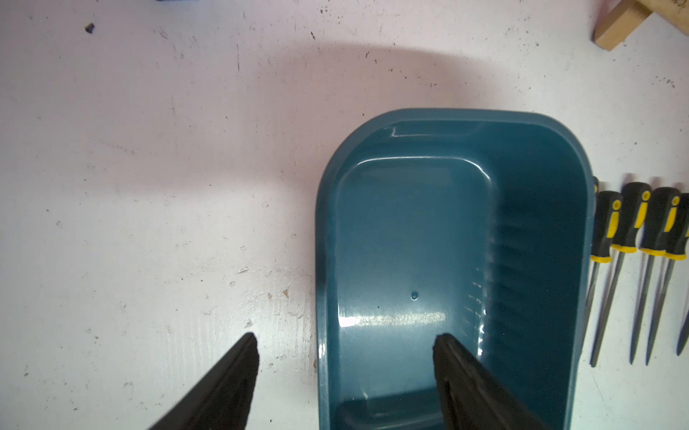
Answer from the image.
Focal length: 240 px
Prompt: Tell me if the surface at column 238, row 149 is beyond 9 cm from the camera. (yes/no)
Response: Yes.

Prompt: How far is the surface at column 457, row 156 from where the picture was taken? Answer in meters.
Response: Around 0.186 m.

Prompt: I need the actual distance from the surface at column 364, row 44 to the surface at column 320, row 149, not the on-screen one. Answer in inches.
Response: Around 2.9 in.

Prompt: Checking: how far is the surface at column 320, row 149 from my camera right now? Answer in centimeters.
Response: Around 17.0 cm.

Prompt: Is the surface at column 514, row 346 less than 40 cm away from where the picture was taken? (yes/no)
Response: Yes.

